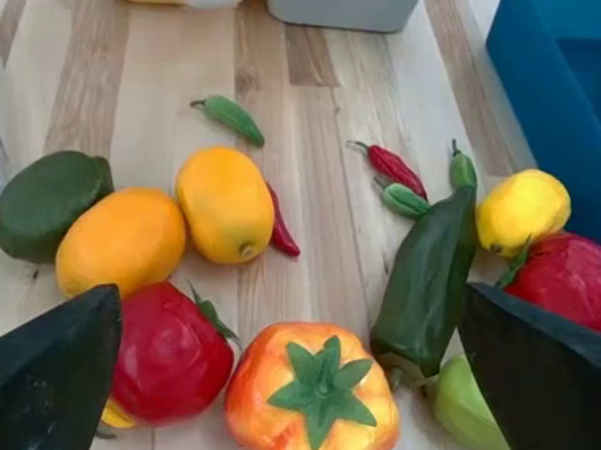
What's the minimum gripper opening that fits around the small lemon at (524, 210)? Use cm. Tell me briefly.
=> Close to 4.0 cm.
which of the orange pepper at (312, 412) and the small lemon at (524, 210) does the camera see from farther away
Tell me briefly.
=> The small lemon is the more distant one.
